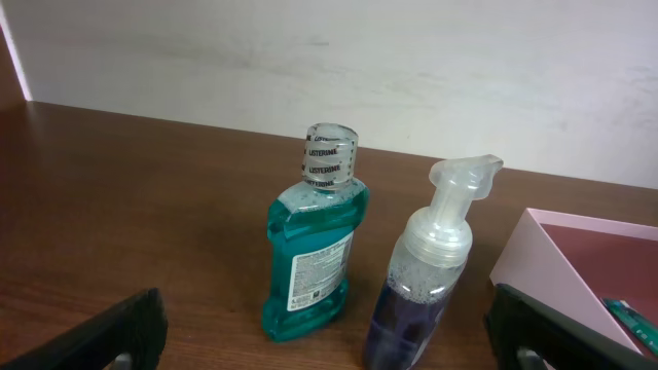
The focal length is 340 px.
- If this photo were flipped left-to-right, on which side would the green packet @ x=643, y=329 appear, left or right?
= left
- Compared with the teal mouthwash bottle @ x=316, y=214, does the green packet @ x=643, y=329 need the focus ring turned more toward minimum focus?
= no
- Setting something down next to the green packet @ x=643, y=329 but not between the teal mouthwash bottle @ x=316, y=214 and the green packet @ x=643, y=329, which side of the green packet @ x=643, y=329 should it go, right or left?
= right
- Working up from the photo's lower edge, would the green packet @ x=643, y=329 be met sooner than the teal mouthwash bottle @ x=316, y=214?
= yes
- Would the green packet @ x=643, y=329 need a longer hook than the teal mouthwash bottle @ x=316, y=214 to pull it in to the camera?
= yes
